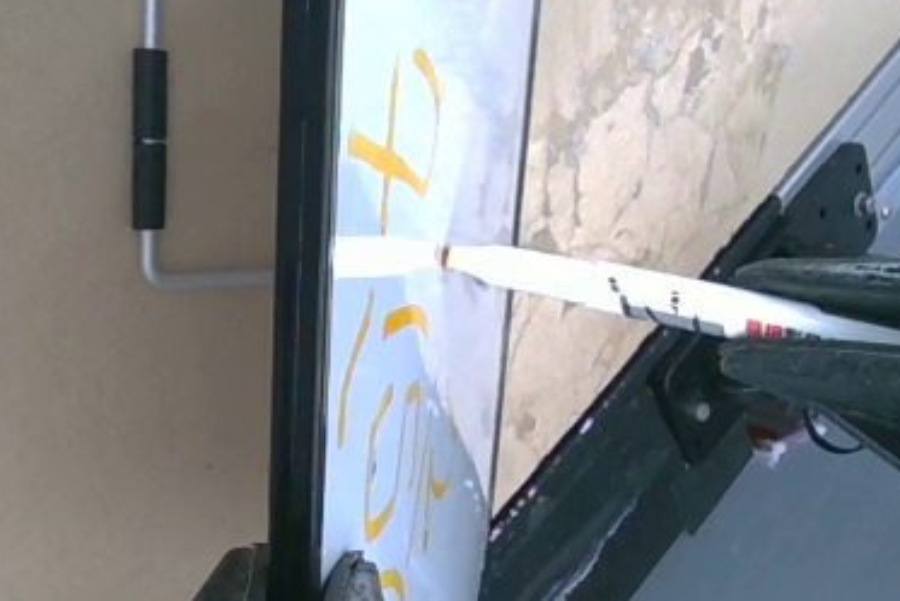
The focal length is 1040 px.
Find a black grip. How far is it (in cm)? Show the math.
Position in the image: (148, 59)
Opposite edges: (148, 230), (151, 49)
Apparent size = sqrt((151 - 148)**2 + (230 - 49)**2) = 181 px
Physical size ~ 5.4 cm
Depth = focal length * physical size / apparent size = 1040 * 5.4 / 181 = 31.0 cm
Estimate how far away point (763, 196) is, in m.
0.547
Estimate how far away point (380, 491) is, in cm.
16.0
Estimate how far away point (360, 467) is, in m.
0.144
